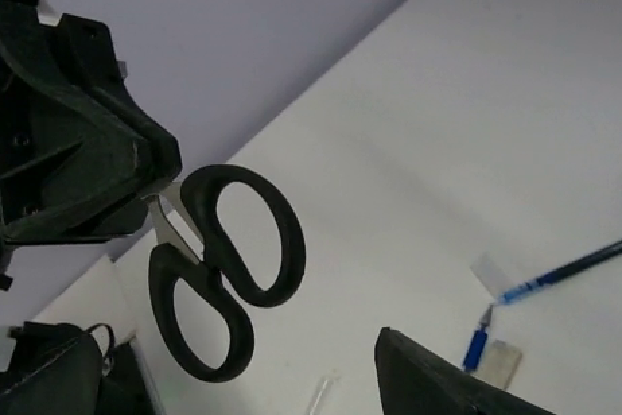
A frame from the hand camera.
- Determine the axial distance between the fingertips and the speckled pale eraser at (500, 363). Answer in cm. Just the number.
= 10.8
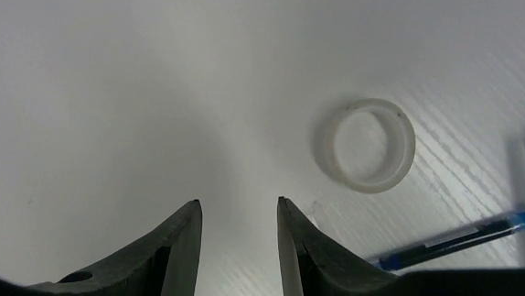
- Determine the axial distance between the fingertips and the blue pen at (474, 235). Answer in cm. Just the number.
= 1.8
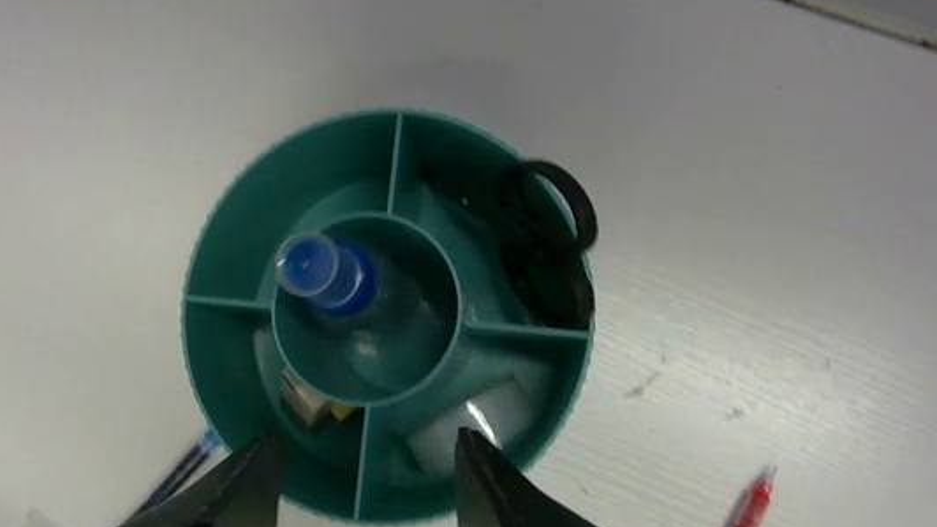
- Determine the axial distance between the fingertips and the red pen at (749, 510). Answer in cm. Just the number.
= 6.2
